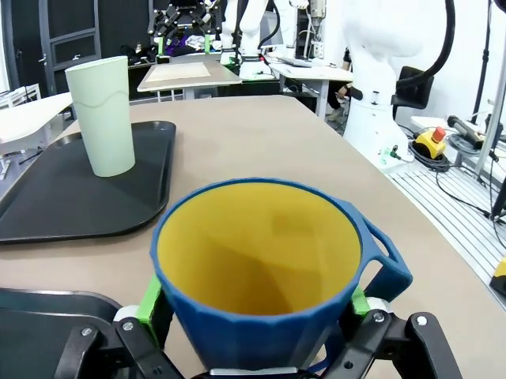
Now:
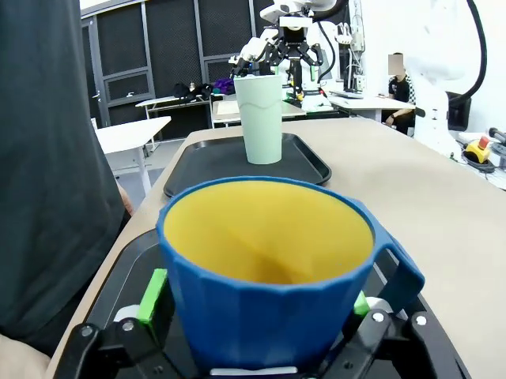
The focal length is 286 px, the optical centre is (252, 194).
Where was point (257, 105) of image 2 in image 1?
[86, 104]
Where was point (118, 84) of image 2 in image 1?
[64, 46]
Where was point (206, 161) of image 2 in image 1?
[54, 169]
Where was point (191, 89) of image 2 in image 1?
[137, 51]
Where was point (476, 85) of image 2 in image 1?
[437, 65]
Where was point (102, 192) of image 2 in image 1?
out of view
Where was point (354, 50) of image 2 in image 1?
[314, 16]
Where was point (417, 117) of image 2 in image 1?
[353, 99]
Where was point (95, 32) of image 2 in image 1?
out of view
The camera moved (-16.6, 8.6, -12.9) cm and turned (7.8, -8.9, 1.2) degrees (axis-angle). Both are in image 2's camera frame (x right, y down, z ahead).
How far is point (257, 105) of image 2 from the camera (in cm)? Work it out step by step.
In image 1: (86, 104)
Lens distortion: too large to triangulate
Depth: about 47.2 cm
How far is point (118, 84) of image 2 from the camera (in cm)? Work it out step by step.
In image 1: (64, 46)
Lens distortion: too large to triangulate
Depth: about 422.6 cm
